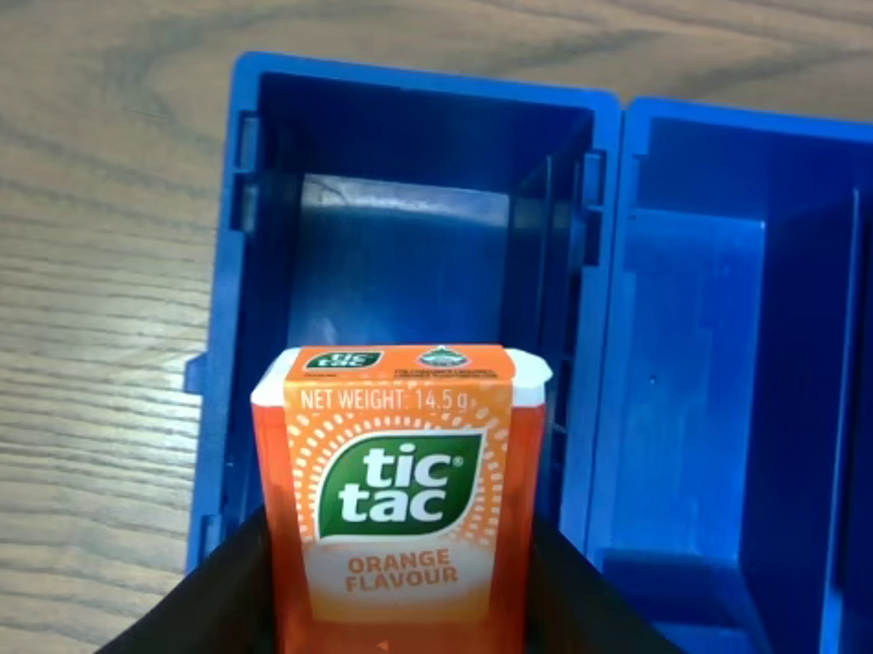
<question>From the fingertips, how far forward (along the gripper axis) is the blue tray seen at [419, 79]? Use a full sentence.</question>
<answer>The remaining forward travel before the fingers are even with the blue tray seen at [419, 79] is 90mm.</answer>
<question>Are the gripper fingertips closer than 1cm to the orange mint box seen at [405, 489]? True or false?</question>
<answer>false</answer>
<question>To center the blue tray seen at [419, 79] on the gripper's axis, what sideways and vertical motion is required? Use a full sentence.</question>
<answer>The sideways and vertical offset from the gripper's axis to the blue tray seen at [419, 79] is 2mm to the right and 63mm up.</answer>
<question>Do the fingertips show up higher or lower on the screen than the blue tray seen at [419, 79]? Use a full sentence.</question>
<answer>The fingertips are lower in the frame.</answer>
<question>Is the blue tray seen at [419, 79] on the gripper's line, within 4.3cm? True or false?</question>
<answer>false</answer>
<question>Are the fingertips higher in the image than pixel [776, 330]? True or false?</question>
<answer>False.</answer>
